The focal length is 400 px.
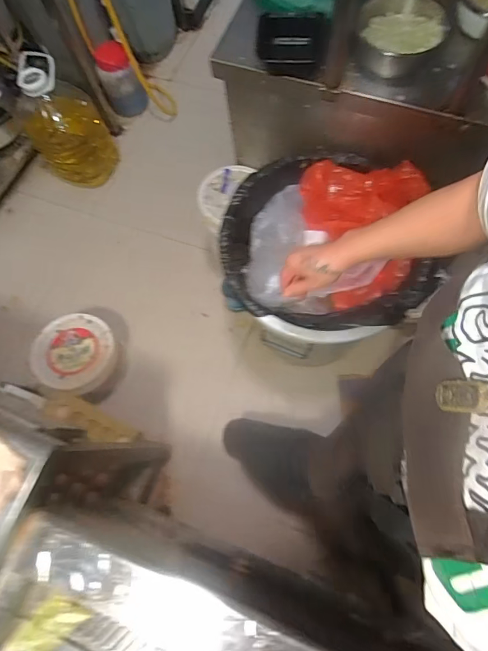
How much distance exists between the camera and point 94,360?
129.8 cm

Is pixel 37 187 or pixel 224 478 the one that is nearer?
pixel 224 478

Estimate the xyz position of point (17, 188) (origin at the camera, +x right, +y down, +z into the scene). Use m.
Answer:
(-1.006, -0.621, 1.767)

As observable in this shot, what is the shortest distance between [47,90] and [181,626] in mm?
1678

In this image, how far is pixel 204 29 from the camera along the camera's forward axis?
212.9 centimetres

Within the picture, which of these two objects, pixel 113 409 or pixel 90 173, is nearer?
pixel 113 409

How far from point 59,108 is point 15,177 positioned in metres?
0.360

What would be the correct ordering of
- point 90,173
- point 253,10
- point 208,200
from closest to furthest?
point 253,10 → point 208,200 → point 90,173

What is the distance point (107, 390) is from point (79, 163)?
3.098ft

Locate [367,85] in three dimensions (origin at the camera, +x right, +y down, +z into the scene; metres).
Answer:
(0.270, -0.531, 0.814)

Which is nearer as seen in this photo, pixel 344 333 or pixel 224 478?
pixel 344 333

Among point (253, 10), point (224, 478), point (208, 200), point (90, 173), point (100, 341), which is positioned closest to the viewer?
point (253, 10)

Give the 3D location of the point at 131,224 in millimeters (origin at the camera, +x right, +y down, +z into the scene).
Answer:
(-547, -504, 1939)

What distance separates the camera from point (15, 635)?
2.075ft

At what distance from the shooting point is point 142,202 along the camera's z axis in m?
1.971

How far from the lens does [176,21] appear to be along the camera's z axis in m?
2.075

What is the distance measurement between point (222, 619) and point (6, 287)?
153.1cm

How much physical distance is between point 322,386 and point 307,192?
747 millimetres

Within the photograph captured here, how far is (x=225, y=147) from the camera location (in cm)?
201.2

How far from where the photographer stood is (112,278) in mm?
1594

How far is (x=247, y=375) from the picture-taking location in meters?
1.484

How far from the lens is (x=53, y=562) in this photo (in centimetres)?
61.5

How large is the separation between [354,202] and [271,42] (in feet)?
1.369
